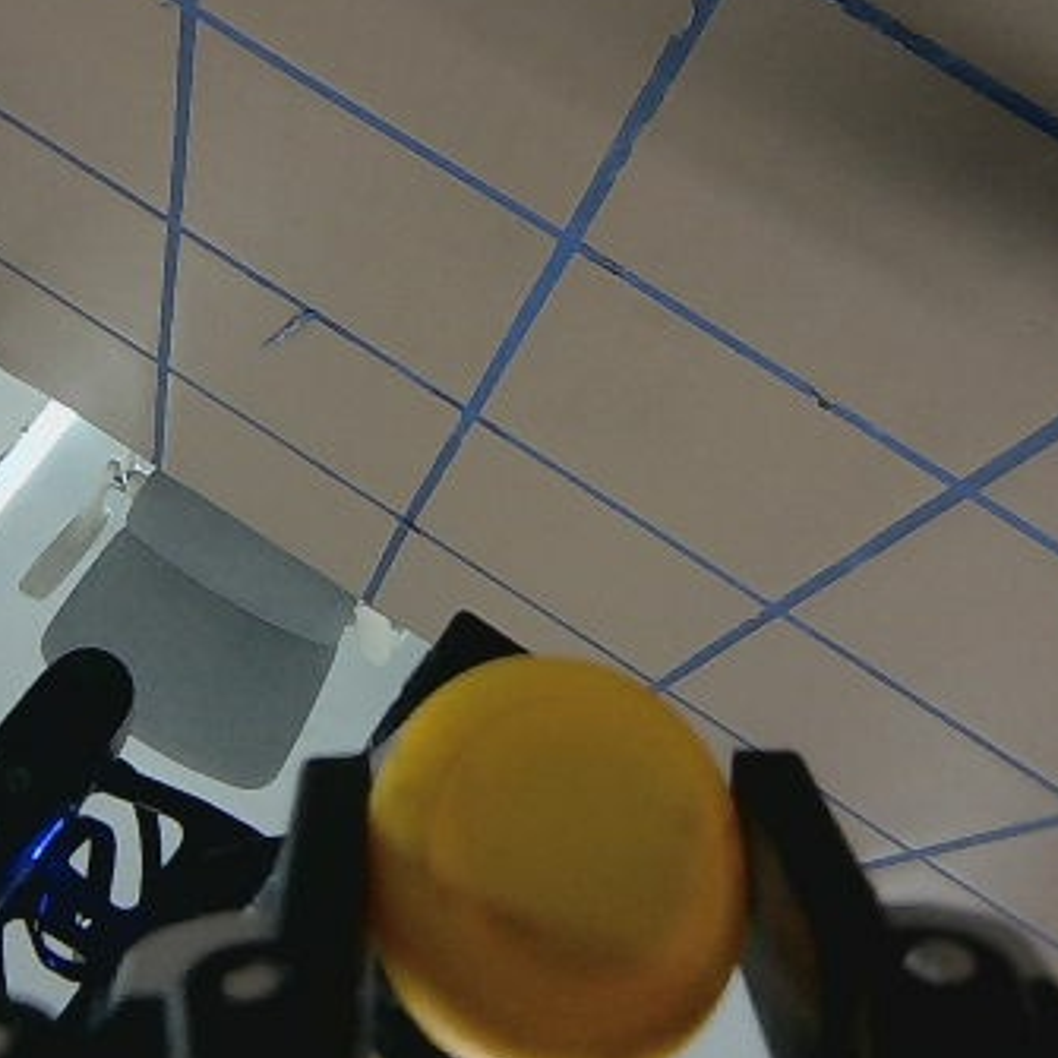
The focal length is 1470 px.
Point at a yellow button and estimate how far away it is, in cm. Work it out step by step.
Position in the image: (557, 863)
Edge pixels: (371, 863), (740, 863)
Size in pixels = 740 - 371 = 369 px
True size ~ 3.6 cm
Distance from the camera = focal length * true size / size in pixels = 1470 * 3.6 / 369 = 14.3 cm
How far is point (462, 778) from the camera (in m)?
0.145
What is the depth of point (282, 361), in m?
1.059
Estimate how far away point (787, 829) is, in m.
0.139
